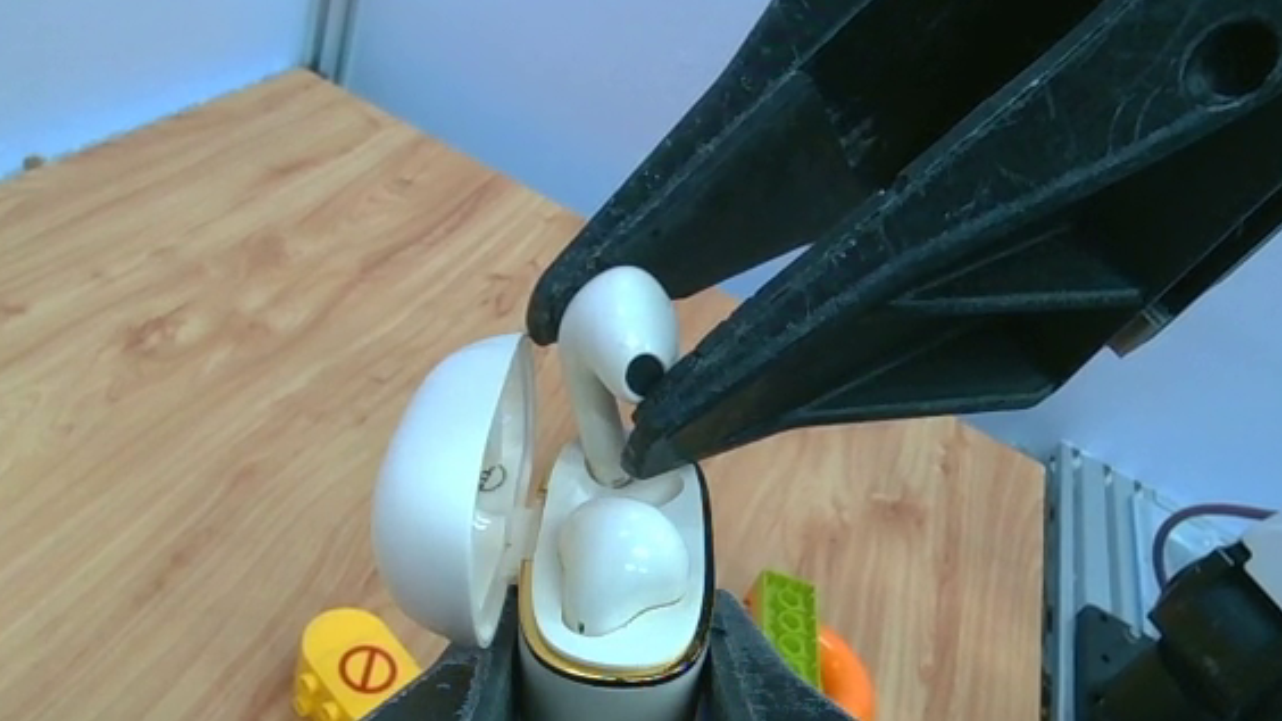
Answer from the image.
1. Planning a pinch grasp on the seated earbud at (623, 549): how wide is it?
1.4 cm
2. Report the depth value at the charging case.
10.1 cm
